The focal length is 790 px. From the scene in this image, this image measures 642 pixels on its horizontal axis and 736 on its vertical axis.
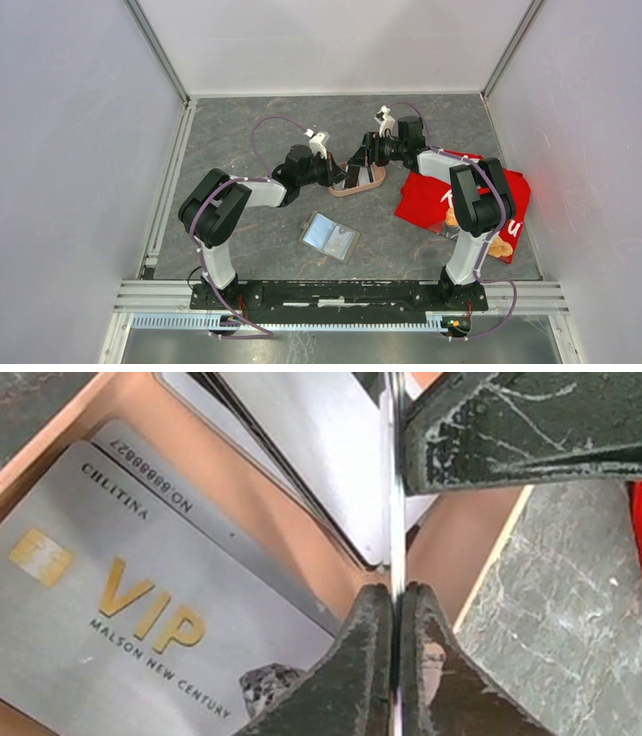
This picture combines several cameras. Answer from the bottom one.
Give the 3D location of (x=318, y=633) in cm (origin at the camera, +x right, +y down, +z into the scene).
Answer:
(0.0, 2.0, 20.6)

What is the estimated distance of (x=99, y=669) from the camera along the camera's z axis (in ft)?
0.580

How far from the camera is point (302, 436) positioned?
8.46 inches

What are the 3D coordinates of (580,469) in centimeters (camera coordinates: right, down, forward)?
(4.0, -1.3, 11.6)

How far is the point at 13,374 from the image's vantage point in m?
0.190

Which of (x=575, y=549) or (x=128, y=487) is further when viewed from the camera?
(x=575, y=549)

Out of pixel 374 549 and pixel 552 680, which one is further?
pixel 552 680

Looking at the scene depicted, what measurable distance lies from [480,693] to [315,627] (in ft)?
0.379

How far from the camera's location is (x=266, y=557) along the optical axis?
0.209 metres

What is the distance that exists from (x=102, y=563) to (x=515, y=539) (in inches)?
5.62

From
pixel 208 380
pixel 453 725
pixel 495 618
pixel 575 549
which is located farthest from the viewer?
pixel 575 549

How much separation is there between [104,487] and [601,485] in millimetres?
192

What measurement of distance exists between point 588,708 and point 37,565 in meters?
0.191

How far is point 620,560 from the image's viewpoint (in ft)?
0.965

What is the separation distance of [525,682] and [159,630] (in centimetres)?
13.0

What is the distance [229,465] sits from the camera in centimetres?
20.9

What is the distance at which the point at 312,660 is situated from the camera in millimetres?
203

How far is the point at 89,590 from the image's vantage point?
7.01 inches

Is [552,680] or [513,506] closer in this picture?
[513,506]

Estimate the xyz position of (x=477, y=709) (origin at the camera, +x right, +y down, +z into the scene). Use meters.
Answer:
(0.017, 0.017, 0.086)

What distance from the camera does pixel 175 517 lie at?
0.622 feet

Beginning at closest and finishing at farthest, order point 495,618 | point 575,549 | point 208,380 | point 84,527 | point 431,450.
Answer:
point 431,450 → point 84,527 → point 208,380 → point 495,618 → point 575,549

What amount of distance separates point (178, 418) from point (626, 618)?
0.185m
